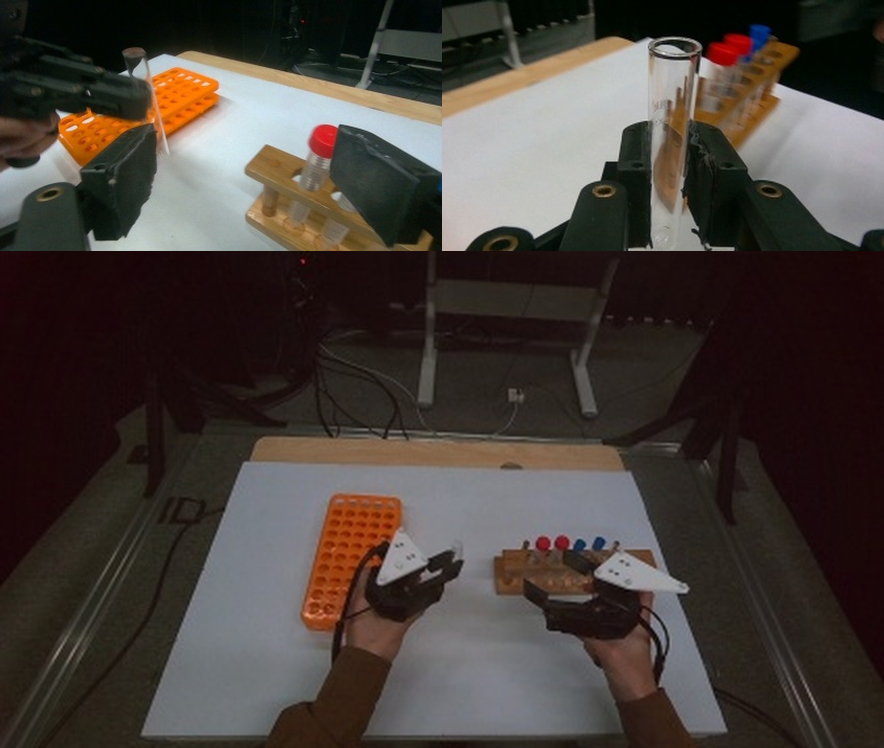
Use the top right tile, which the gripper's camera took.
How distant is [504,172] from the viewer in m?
0.262

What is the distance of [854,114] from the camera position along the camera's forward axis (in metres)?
0.419

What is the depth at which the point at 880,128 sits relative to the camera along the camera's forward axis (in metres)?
0.399

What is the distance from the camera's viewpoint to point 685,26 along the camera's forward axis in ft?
3.757

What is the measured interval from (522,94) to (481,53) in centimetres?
178.1

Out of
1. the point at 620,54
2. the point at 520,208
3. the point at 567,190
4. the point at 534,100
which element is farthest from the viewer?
the point at 620,54

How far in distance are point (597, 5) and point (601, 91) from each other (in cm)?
119.7

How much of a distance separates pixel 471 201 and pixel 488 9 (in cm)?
159.6

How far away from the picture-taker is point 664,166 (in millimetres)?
88

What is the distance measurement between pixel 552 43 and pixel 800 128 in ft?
6.512

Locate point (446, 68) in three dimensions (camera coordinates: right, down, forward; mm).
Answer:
(-1281, -336, 1590)

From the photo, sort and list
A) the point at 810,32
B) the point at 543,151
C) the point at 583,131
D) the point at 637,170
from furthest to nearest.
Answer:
the point at 583,131 → the point at 543,151 → the point at 810,32 → the point at 637,170

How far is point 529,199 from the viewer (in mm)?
242

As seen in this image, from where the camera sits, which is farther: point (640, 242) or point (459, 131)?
point (459, 131)

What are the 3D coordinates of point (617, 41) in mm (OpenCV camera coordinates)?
(-98, -178, 603)

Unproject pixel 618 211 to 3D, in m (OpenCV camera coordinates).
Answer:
(-0.010, 0.019, 0.063)

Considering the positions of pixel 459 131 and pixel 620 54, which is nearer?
pixel 459 131

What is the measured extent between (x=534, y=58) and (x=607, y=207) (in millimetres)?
1970

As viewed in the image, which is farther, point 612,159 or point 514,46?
point 514,46

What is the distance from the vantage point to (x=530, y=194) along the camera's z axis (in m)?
0.247

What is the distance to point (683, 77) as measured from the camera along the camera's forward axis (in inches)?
2.86

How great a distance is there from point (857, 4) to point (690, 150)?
171 millimetres

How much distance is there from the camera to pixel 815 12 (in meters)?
0.192
